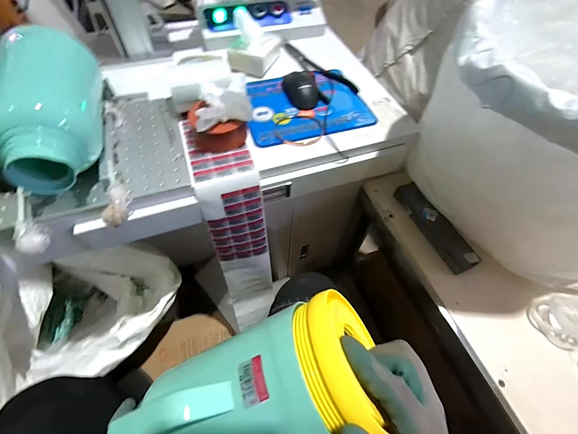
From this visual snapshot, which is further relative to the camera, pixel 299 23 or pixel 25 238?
pixel 299 23

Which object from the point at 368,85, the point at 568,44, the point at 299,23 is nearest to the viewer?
the point at 568,44

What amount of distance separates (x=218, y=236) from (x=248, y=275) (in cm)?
14.9

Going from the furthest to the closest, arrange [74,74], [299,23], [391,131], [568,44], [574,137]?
[299,23]
[391,131]
[74,74]
[568,44]
[574,137]

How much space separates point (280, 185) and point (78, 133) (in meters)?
0.313

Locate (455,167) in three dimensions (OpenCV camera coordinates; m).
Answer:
(0.255, -0.076, 0.430)

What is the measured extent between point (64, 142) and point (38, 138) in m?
0.026

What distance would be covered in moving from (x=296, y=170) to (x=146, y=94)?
13.68 inches

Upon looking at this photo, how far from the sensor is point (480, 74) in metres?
0.323

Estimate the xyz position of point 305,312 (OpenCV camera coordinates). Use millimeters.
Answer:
(15, 89, 262)

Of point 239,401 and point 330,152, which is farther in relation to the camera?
point 330,152

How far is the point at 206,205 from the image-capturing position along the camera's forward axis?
48.9 centimetres

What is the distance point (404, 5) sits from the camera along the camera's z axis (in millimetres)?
825

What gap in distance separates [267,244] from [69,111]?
1.301ft

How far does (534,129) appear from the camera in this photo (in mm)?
296

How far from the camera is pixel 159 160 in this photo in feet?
1.585

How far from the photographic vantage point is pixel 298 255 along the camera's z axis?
0.834 m

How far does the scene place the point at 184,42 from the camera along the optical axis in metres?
0.735

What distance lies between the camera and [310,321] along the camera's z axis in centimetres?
25.0

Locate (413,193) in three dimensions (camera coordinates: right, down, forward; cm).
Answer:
(25.9, -4.8, 58.6)

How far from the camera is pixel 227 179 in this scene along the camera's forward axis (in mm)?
478

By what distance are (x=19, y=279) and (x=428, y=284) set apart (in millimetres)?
1060

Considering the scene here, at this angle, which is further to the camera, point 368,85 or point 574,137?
point 368,85
